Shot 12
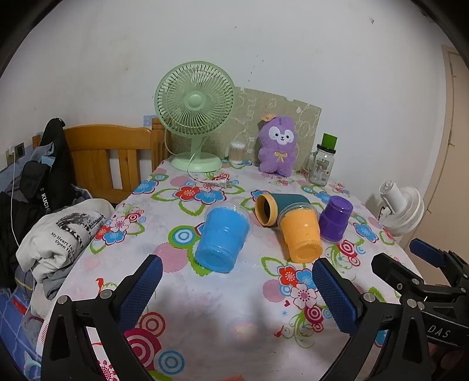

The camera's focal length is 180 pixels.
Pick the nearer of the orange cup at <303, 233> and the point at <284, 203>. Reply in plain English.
The orange cup at <303, 233> is closer.
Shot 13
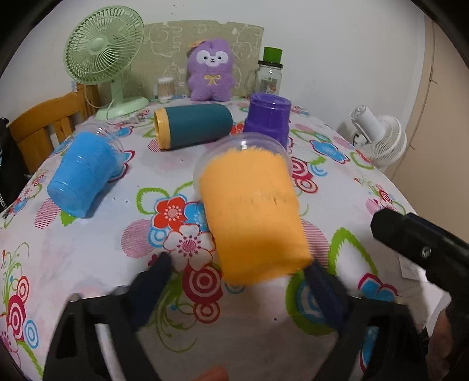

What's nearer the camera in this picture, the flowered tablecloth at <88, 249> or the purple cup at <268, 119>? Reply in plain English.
The flowered tablecloth is nearer the lens.
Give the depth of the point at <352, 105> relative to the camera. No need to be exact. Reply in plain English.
63 centimeters, roughly.
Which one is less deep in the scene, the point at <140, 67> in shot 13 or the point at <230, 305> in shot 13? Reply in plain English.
the point at <230, 305> in shot 13
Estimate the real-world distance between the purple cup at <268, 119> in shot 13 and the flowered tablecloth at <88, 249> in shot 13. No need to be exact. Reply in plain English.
That's roughly 23 centimeters.
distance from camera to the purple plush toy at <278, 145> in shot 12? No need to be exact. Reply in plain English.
Somewhere near 57 centimeters.
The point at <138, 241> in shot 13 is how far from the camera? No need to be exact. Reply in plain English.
That's 13 centimeters.
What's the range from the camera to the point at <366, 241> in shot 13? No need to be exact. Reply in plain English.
It's roughly 15 centimeters from the lens.
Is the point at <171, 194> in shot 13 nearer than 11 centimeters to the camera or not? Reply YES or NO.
NO.
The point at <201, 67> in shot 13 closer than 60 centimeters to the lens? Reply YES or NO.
YES.
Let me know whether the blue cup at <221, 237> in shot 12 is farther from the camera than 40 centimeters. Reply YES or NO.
NO.
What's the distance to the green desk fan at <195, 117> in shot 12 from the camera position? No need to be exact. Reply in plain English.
42 centimeters.
